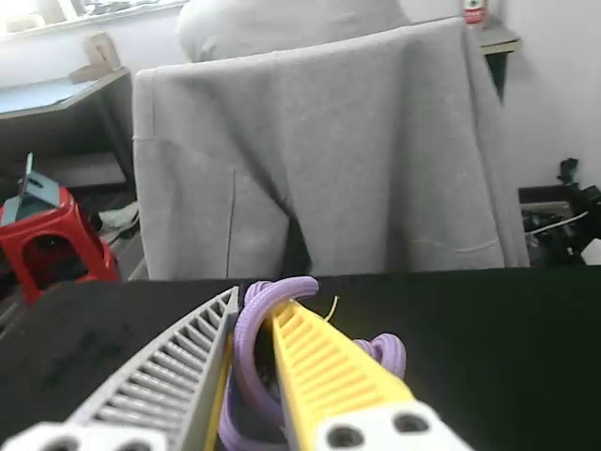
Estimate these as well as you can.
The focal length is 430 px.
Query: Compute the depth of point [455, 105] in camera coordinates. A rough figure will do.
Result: The depth is 52 cm.
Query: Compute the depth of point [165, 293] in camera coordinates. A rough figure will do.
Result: The depth is 60 cm.
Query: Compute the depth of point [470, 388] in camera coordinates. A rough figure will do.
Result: The depth is 39 cm.
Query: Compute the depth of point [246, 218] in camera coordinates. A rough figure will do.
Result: The depth is 63 cm.
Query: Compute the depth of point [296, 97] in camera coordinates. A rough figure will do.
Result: The depth is 54 cm.
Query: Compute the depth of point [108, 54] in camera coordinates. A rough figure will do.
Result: The depth is 222 cm.
